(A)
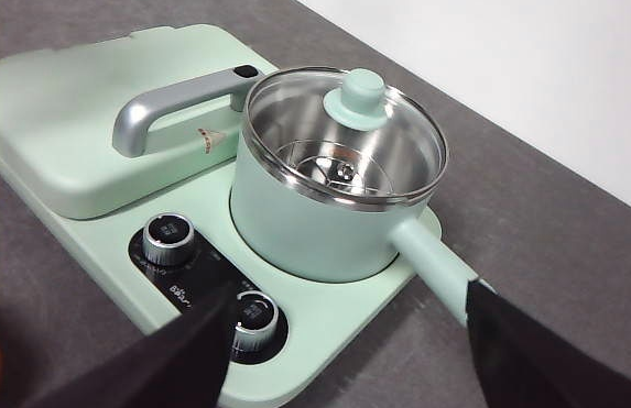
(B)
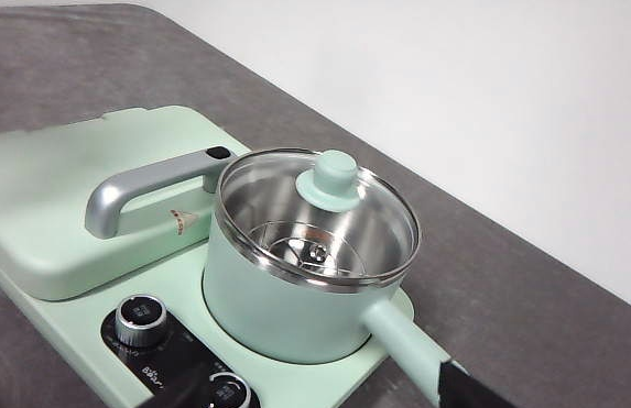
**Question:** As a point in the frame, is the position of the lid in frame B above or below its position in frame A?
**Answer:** Below.

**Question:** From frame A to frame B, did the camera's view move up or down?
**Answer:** Up.

